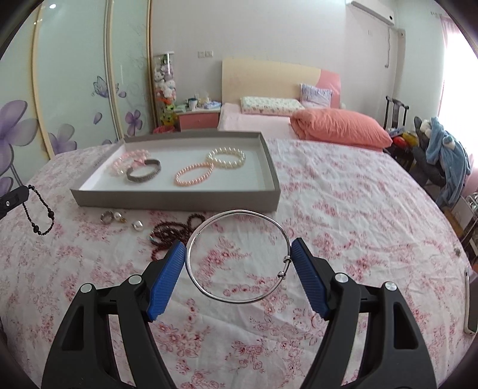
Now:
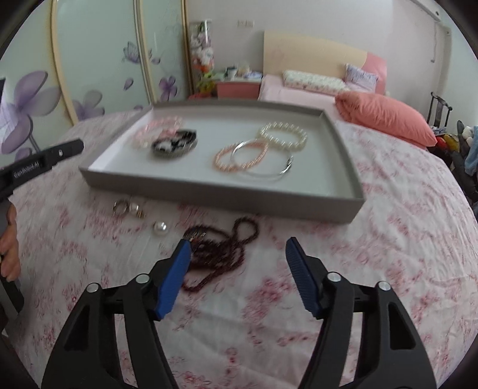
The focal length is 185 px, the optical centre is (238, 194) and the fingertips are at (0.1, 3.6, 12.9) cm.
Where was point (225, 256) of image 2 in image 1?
[182, 238]
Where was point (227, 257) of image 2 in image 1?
[183, 239]
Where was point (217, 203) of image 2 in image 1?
[176, 206]
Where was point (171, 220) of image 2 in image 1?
[145, 221]
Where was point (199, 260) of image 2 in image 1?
[165, 244]
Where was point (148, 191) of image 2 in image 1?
[126, 205]
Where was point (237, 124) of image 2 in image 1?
[192, 151]
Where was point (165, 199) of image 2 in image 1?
[139, 209]
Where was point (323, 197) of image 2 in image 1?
[250, 192]
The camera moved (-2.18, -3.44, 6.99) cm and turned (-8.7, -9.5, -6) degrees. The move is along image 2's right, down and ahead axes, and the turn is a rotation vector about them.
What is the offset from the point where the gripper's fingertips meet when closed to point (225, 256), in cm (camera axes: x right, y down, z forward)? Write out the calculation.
In image 1: (182, 238)
Lens distortion: small
Without the rotation = (182, 238) rotated by (8.7, 9.5, 6) degrees = (212, 204)
Shift in y = 204 - 256 = -52 px
Pixels from centre = 204 - 194 = 10 px
Depth = (focal length * move down - pixels from centre * move ahead) / shift = (185 * (-3.44) - 10 * 6.99) / (-52) = (-636.4 - 69.9) / (-52) = -706.3 / (-52) = 13.6 cm
Right of the camera ≈ -1.0 cm
Down from the camera ≈ 4.8 cm
Offset = (right, down, depth) - fingertips = (-1.0, 4.8, 13.6) - (0.1, 3.6, 12.9) = (-1.1, 1.2, 0.7) cm
Between the fingers? maybe
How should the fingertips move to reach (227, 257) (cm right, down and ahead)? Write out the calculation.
In image 1: (183, 239)
Lens distortion: small
Without the rotation = (183, 239) rotated by (8.7, 9.5, 6) degrees = (213, 205)
Shift in y = 205 - 257 = -52 px
Pixels from centre = 205 - 194 = 11 px
Depth = (focal length * move down - pixels from centre * move ahead) / shift = (185 * (-3.44) - 11 * 6.99) / (-52) = (-636.4 - 76.89) / (-52) = -713.29 / (-52) = 13.7 cm
Right of the camera ≈ -0.9 cm
Down from the camera ≈ 4.9 cm
Offset = (right, down, depth) - fingertips = (-0.9, 4.9, 13.7) - (0.1, 3.6, 12.9) = (-1.0, 1.3, 0.8) cm
Between the fingers? maybe
